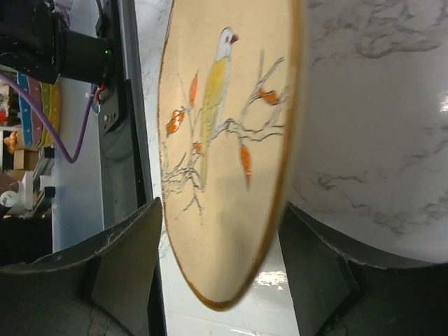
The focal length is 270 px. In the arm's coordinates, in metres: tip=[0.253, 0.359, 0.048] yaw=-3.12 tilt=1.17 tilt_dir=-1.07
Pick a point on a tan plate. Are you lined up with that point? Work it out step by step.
Tan plate: at (232, 75)
Spot straight below the gripper: (221, 206)
Gap right in the picture ≈ 0.015 m
Gap up in the picture ≈ 0.068 m
Picture right, in the arm's axes = (cos(yaw), sin(yaw)) = (cos(-3.12), sin(-3.12)) = (-1.000, -0.022)
Picture up, in the arm's axes = (-sin(yaw), cos(yaw)) = (0.022, -1.000)
Move = gap right × picture right + gap up × picture up = 0.015 × (-1.000, -0.022) + 0.068 × (0.022, -1.000) = (-0.014, -0.068) m
Goal = tip + move = (0.253, 0.359) + (-0.014, -0.068) = (0.239, 0.291) m
Length of the move = √((-0.014)² + (-0.068)²) = 0.069 m
Lined up (within 0.02 m)? 0.069 ≥ 0.02, so no
